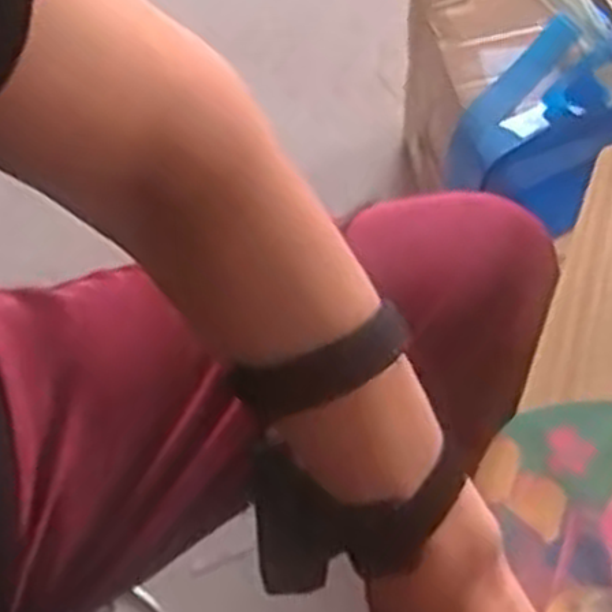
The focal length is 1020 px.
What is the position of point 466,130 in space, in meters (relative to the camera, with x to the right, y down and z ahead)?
(0.155, -0.170, 0.977)

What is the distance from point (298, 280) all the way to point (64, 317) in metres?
0.227

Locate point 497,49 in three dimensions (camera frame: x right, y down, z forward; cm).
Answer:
(19.0, -25.5, 99.0)

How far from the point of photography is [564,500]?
22.45 inches

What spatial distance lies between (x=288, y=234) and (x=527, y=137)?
1.951ft

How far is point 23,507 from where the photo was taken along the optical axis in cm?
54.3

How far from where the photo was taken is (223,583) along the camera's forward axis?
3.636ft

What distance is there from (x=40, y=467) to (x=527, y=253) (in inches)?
12.75

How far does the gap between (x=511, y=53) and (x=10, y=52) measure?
0.739 m

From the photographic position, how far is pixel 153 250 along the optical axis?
1.375 ft

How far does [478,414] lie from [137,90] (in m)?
0.315

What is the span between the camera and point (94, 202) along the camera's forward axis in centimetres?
40.7

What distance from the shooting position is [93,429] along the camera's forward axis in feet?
1.865

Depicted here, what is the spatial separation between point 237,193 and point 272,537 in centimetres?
18.6

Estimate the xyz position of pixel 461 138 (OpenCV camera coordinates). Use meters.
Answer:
(0.151, -0.163, 0.981)

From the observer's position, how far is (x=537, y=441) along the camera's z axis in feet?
1.923

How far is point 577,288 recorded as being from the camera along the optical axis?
633 millimetres

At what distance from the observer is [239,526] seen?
1.110 meters
